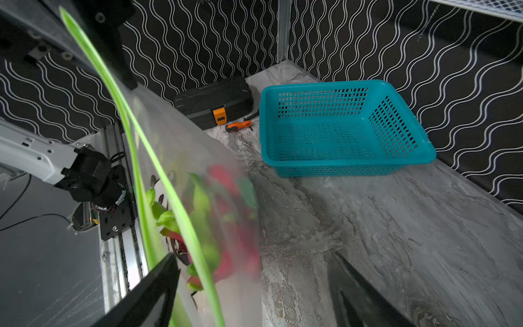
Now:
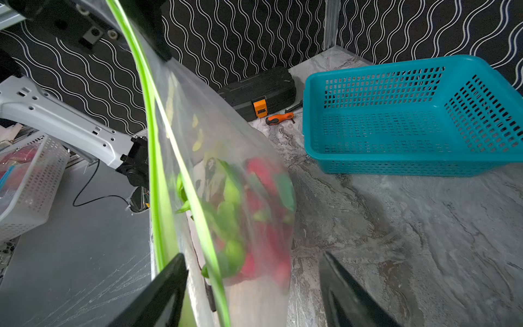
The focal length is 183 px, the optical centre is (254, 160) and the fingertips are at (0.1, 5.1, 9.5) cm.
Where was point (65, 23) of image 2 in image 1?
[10, 42]
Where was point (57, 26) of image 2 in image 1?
[2, 46]
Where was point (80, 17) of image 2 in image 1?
[30, 38]
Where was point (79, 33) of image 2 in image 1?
[25, 51]
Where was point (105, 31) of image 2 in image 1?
[55, 53]
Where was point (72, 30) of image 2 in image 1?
[17, 48]
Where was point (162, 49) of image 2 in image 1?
[129, 79]
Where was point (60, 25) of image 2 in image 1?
[5, 44]
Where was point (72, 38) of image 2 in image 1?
[16, 56]
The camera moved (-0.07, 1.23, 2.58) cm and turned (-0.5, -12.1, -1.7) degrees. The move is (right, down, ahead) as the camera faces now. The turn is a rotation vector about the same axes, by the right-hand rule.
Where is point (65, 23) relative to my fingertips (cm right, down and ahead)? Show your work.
Match in image 1: (10, 42)
Lens distortion: small
Without the rotation = (10, 42) rotated by (0.5, 12.1, 1.7) degrees = (97, 59)
Disparity in y = 59 - 23 = 36 px
Pixels from centre = 59 - 160 = -101 px
Depth = (focal length * move down - pixels from centre * move ahead) / disparity = (183 * 1.23 - (-101) * 2.58) / 36 = (225.09 - (-260.58)) / 36 = 485.67 / 36 = 13.5 cm
Right of the camera: about -14.0 cm
Down from the camera: about -9.5 cm
Offset = (right, down, depth) - fingertips = (-14.0, -9.5, 13.5) - (0.1, 5.1, 9.5) = (-14.1, -14.6, 4.0) cm
Is that point where the fingertips would close? no
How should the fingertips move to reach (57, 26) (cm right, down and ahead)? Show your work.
Match in image 1: (2, 46)
Lens distortion: small
Without the rotation = (2, 46) rotated by (0.5, 12.1, 1.7) degrees = (91, 63)
Disparity in y = 63 - 26 = 37 px
Pixels from centre = 63 - 160 = -97 px
Depth = (focal length * move down - pixels from centre * move ahead) / disparity = (183 * 1.23 - (-97) * 2.58) / 37 = (225.09 - (-250.26)) / 37 = 475.35 / 37 = 12.8 cm
Right of the camera: about -13.8 cm
Down from the camera: about -8.8 cm
Offset = (right, down, depth) - fingertips = (-13.8, -8.8, 12.8) - (0.1, 5.1, 9.5) = (-13.9, -13.9, 3.3) cm
Is that point where the fingertips would close? no
